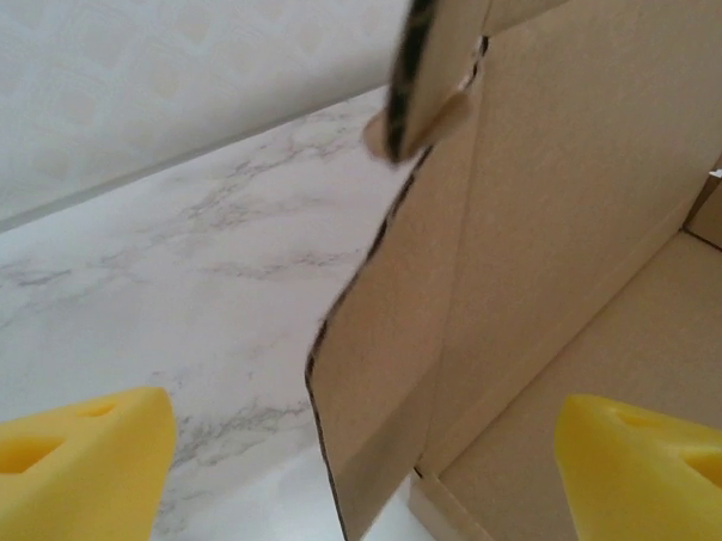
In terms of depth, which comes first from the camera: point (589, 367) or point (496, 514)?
Point (496, 514) is the nearer one.
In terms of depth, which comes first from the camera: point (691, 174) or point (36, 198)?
Point (691, 174) is the nearer one.
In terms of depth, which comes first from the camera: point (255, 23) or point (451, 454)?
Point (451, 454) is the nearer one.
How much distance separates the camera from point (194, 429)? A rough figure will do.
Point (194, 429) sits about 24 centimeters away.
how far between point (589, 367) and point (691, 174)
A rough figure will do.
My estimate is 12 centimeters.
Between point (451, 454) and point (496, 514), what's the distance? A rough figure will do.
About 3 centimeters.
